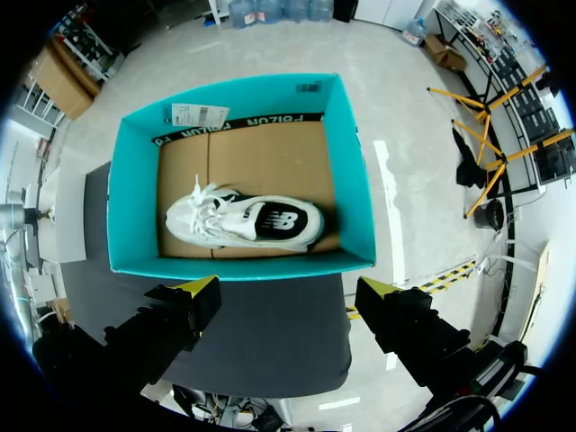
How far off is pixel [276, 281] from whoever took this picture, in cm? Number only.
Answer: 35.3
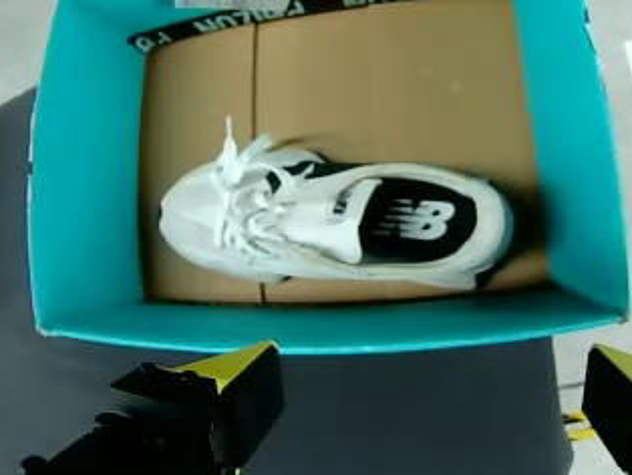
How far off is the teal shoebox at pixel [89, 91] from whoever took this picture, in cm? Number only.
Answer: 34.8
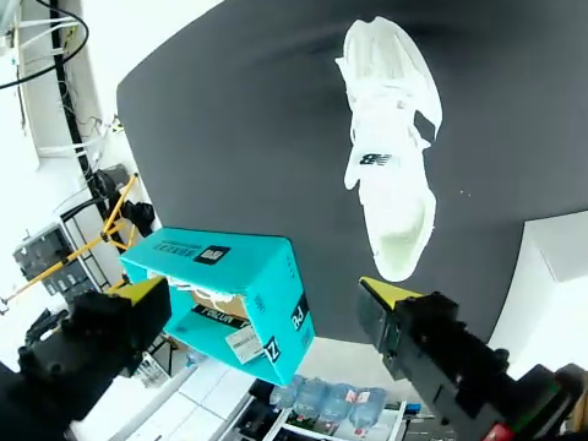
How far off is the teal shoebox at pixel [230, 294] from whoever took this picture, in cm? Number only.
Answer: 34.9
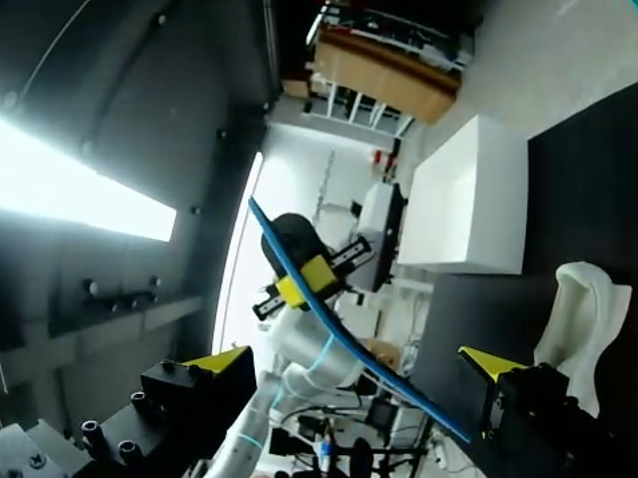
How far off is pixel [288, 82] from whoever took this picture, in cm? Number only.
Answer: 438.8
